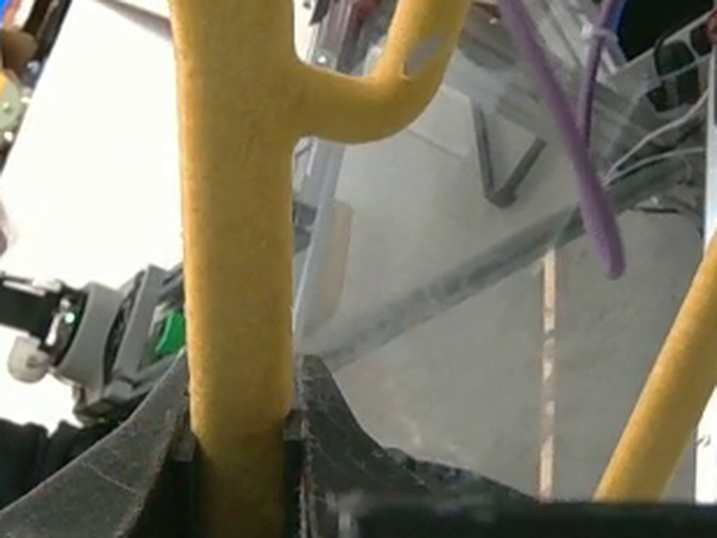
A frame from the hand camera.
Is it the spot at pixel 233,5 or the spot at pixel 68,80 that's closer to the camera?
The closer one is the spot at pixel 233,5.
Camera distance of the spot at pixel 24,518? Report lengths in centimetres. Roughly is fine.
8 cm, roughly.
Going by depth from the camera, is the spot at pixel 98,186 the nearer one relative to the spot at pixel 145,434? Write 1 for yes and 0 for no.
0
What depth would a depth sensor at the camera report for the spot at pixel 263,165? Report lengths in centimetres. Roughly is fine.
Approximately 10 cm.
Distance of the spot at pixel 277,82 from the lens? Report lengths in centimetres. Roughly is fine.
That's 9 cm.
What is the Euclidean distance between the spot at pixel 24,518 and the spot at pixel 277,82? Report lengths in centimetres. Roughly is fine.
I'd say 5 cm.
